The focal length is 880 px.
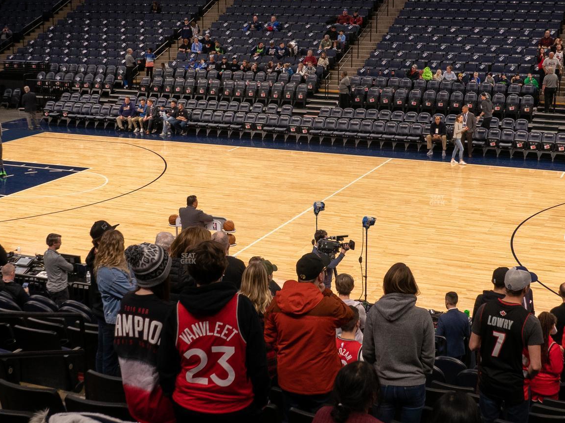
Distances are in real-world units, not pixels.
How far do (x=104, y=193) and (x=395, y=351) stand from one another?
15416mm

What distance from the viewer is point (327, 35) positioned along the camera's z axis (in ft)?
104

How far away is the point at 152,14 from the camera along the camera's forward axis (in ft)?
120

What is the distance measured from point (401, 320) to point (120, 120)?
25.3 m

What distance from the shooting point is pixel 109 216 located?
18.2 metres

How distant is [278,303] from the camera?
5.72 metres

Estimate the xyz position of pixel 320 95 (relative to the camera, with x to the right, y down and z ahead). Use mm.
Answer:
(1302, -4012, 30190)

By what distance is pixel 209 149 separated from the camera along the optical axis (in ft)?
86.9

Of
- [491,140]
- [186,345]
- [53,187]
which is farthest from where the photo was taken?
[491,140]

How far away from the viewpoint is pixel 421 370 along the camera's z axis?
5.89 meters

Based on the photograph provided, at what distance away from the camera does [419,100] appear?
89.5ft

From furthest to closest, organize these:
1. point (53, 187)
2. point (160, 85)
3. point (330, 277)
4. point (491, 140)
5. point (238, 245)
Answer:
point (160, 85) → point (491, 140) → point (53, 187) → point (238, 245) → point (330, 277)

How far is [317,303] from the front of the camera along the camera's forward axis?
558 centimetres

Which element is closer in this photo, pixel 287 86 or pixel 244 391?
pixel 244 391

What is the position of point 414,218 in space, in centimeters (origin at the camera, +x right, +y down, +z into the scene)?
(272, 15, 1807)

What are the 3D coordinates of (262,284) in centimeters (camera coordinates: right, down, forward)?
(-15, 55, 660)

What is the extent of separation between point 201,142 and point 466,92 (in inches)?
331

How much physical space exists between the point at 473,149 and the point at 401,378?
20.7m

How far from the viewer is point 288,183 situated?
2147 cm

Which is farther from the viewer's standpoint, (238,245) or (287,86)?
(287,86)

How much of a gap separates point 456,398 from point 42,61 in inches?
1333

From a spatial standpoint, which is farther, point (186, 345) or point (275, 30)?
point (275, 30)

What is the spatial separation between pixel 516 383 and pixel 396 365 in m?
1.04
